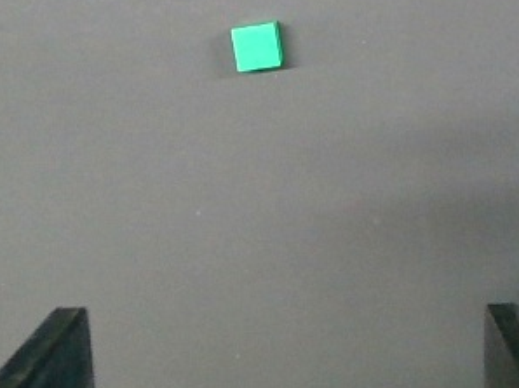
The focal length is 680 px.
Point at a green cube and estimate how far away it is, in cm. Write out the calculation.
Location: (255, 44)
Endpoints: (233, 50), (281, 44)
Apparent size = √((281 - 233)² + (50 - 44)²) = 48 px
Physical size ≈ 3.9 cm
Distance = focal length · physical size / apparent size = 680 · 3.9 / 48 = 55.2 cm
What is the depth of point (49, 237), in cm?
60.5
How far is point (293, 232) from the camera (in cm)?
60.5
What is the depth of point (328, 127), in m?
0.588
